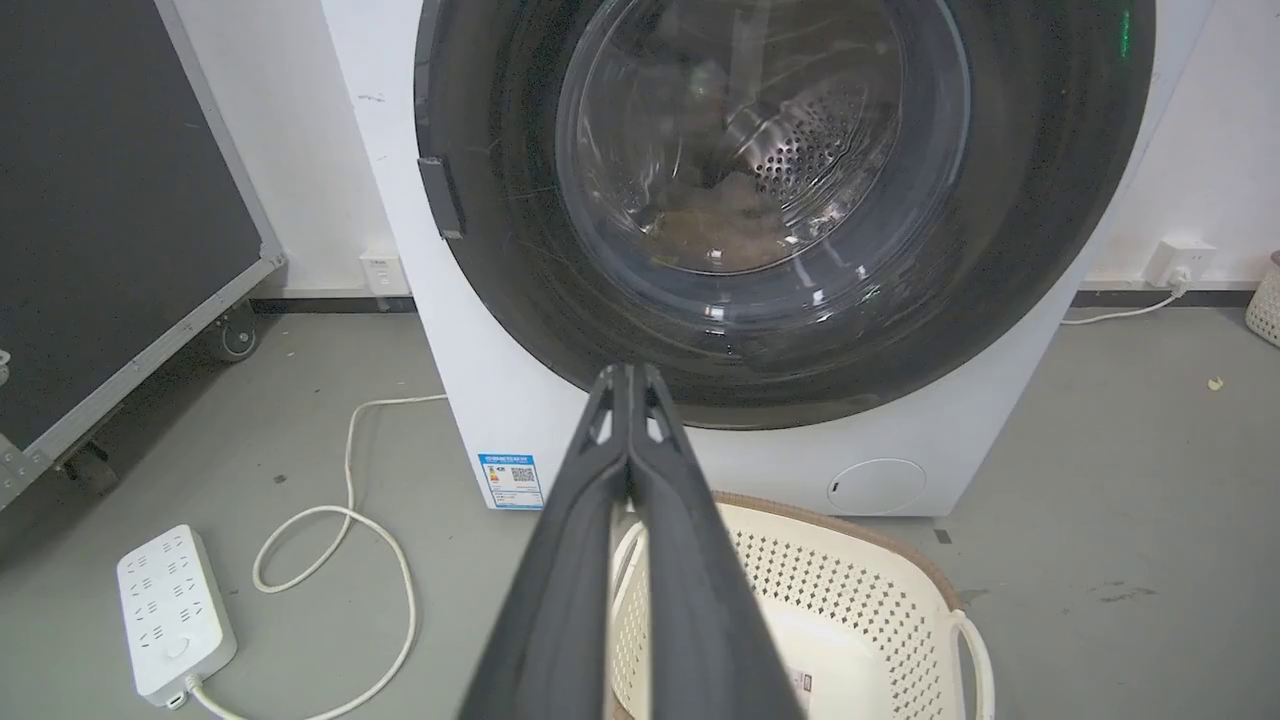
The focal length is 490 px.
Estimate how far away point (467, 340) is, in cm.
49.3
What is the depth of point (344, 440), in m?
0.836
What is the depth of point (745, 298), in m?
0.480
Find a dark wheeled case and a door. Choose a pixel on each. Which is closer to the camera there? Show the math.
Dark wheeled case: pixel (111, 230), depth ~ 72.0 cm
Door: pixel (1030, 251), depth ~ 34.8 cm
Comparison: 34.8 < 72.0
Answer: door
